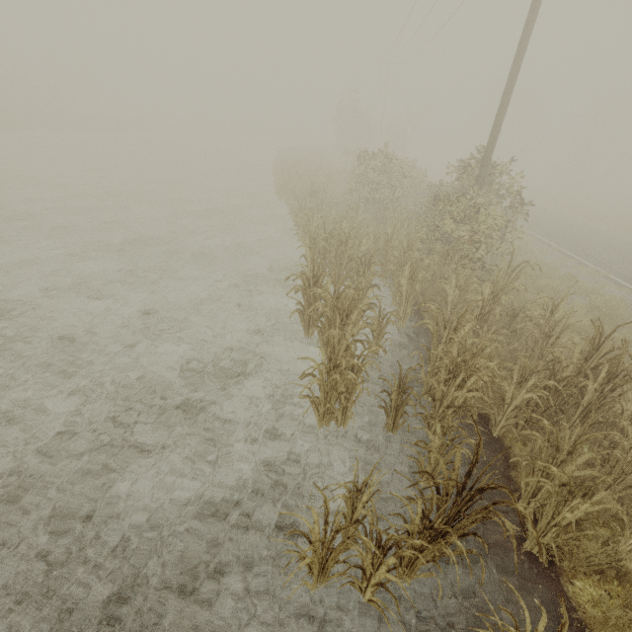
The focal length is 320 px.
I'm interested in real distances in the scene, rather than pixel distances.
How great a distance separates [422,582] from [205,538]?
2396 mm

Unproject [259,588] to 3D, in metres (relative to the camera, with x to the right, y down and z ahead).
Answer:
(-0.58, 2.77, 3.21)

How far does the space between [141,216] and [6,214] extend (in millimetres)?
4318

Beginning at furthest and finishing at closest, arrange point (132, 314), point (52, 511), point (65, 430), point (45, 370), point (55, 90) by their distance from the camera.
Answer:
point (55, 90) → point (132, 314) → point (45, 370) → point (65, 430) → point (52, 511)

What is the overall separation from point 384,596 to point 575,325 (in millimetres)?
7919

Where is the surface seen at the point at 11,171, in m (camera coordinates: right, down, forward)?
(-16.95, -8.05, 17.58)

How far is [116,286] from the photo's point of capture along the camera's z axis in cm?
799

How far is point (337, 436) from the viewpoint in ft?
16.0

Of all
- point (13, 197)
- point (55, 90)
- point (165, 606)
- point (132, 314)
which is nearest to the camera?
point (165, 606)

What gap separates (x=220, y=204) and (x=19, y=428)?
47.1 ft

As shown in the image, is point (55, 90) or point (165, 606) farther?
point (55, 90)

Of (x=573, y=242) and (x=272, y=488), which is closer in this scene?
(x=272, y=488)

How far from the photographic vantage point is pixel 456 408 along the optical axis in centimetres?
425

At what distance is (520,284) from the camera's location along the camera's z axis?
614 cm

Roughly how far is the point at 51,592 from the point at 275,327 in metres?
5.18

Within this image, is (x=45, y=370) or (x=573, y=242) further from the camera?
(x=573, y=242)

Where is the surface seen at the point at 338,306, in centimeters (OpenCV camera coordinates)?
(36, -15, 514)

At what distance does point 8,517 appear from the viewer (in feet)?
11.4

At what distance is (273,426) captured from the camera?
4.95 m

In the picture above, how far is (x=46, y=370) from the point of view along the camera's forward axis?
17.5 ft

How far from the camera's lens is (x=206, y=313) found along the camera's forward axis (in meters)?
7.48
